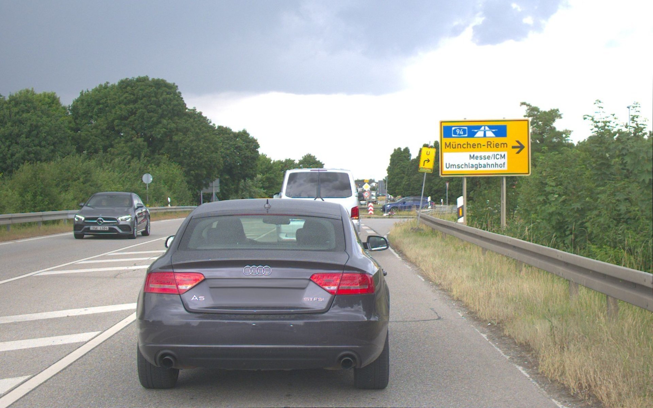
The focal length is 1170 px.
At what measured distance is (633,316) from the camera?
10159 mm

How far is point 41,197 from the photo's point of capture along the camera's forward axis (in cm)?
4712

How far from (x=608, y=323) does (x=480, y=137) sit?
2033 centimetres

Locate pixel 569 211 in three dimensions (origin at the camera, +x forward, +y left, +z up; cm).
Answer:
(2215, -465, -22)

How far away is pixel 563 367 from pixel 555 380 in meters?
0.31

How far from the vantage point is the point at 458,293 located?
1651cm

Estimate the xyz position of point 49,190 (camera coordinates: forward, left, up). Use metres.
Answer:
(47.59, 11.21, 0.40)

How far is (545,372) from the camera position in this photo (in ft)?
30.6

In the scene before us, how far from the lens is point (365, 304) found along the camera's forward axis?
7626 mm

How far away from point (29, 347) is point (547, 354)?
15.5 ft

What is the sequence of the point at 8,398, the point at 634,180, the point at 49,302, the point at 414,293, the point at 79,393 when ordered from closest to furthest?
the point at 79,393, the point at 8,398, the point at 49,302, the point at 414,293, the point at 634,180

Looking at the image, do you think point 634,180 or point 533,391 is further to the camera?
point 634,180

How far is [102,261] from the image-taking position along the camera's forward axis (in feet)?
76.8

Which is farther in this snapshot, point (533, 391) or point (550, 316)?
point (550, 316)

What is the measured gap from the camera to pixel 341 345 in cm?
749

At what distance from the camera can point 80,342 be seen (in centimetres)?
1125

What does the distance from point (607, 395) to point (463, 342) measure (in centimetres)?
356

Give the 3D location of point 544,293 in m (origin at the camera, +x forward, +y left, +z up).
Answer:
(13.76, -2.60, -1.10)

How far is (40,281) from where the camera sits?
18.3m

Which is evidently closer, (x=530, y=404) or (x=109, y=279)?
(x=530, y=404)

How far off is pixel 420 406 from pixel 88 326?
18.4ft

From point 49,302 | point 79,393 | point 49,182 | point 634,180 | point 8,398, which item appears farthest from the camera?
point 49,182

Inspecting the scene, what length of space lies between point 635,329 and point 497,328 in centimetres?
300
